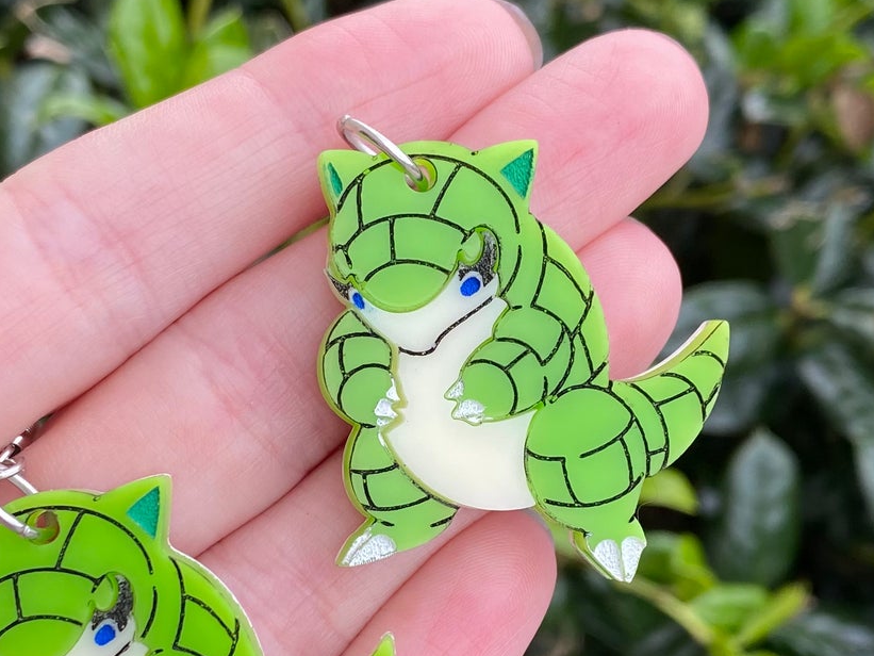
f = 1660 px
What's the real length of the second sandshrew charm seen at (485, 358), longest dimension?
[a] 5.6 cm
[b] 13.1 cm
[c] 8.6 cm
Answer: a
